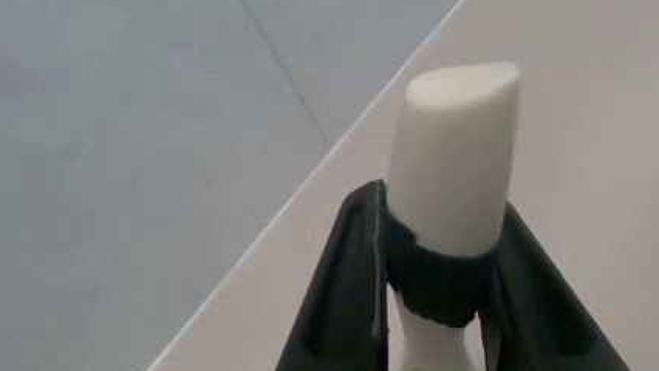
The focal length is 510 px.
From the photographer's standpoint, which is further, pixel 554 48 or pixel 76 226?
pixel 554 48

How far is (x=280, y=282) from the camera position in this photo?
0.66m

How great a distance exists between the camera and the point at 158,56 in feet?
1.82

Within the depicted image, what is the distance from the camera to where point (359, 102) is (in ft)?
2.56

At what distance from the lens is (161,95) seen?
566mm

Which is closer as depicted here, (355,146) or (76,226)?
(76,226)

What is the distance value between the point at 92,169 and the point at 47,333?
17.4 cm

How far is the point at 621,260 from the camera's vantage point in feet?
1.59

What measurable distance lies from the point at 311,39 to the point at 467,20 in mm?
306

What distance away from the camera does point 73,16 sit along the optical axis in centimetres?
49.6

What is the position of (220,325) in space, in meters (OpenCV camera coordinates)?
(-0.138, 0.179, 0.647)

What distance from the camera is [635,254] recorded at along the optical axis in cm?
48.3

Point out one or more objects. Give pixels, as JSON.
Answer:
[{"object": "knife", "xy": [455, 146]}]

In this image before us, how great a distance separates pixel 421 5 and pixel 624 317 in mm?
590

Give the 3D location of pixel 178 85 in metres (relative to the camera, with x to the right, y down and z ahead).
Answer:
(-0.161, -0.106, 0.576)

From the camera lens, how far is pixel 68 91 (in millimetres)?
505

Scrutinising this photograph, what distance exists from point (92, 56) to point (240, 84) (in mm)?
166
